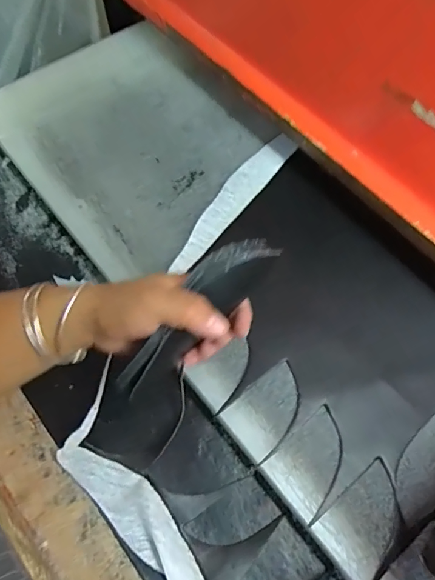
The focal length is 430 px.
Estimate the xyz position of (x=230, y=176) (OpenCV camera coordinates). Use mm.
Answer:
(16, -141, 541)

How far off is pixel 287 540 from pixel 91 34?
690 mm

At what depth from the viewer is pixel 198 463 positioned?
0.436m

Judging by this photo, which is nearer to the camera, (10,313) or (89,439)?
(10,313)

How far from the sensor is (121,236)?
19.99 inches

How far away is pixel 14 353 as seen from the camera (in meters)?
0.328

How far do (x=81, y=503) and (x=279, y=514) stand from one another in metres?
0.188

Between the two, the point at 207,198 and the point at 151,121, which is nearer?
the point at 207,198

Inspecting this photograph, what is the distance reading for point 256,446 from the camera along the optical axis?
410 millimetres

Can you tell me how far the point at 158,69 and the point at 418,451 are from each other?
57.8cm

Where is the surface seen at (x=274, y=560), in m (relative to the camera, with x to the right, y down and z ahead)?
(0.053, 0.253, 0.398)

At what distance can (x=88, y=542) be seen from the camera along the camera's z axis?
390mm

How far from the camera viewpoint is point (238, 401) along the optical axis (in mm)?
428

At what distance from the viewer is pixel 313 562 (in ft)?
1.311

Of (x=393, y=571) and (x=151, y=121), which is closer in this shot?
(x=393, y=571)

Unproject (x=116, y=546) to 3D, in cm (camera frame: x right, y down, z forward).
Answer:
(-9.1, 23.3, 39.0)

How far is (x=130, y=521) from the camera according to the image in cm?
39.8

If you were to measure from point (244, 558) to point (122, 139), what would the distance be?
0.495m

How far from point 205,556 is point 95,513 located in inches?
4.29

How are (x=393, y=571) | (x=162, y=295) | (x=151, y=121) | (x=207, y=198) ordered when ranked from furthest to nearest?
(x=151, y=121)
(x=207, y=198)
(x=393, y=571)
(x=162, y=295)

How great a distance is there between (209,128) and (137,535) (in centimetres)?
48.3

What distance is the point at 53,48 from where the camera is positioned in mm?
632

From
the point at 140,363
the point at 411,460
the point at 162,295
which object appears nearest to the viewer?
the point at 162,295
